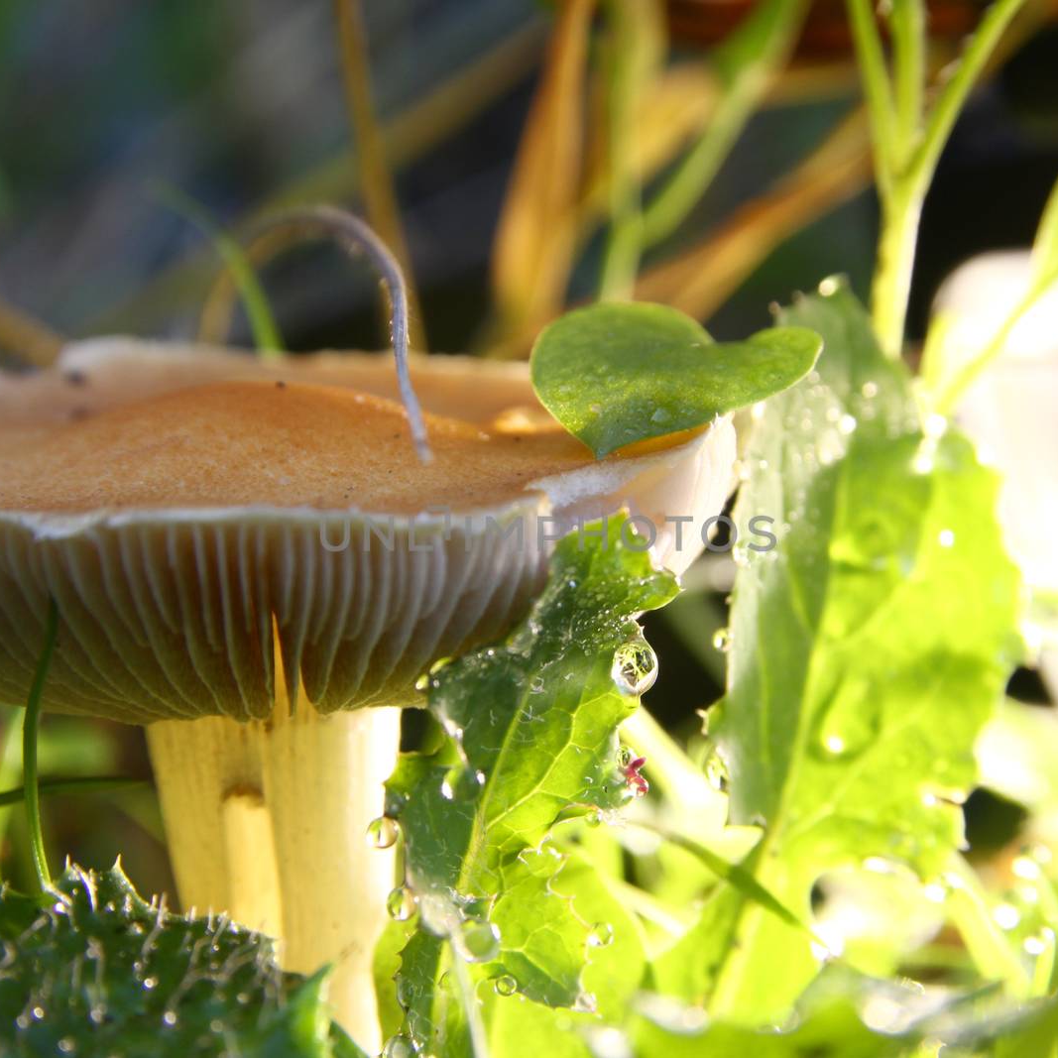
Q1. How far is the green leaf near <851, 650> from where the picture was taken?
Options: 55 mm | 196 mm | 104 mm | 371 mm
A1. 104 mm

Q2. please estimate depth for the spot at pixel <832, 786>
Options: 14 mm | 105 mm | 27 mm | 53 mm
A2. 105 mm

Q3. Distance from the heart-shaped green leaf near <654, 373> to the green leaf near <851, 650>?
A3. 23 mm

